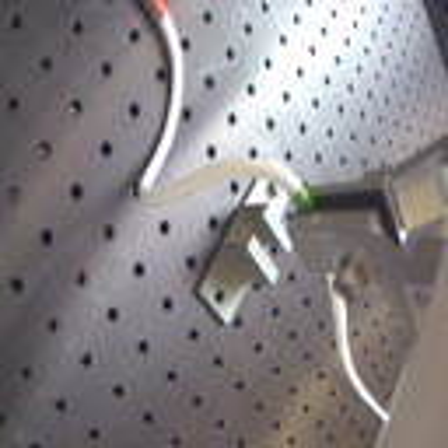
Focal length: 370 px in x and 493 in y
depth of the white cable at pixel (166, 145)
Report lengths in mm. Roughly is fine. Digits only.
207

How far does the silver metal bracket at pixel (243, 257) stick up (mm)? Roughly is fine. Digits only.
28

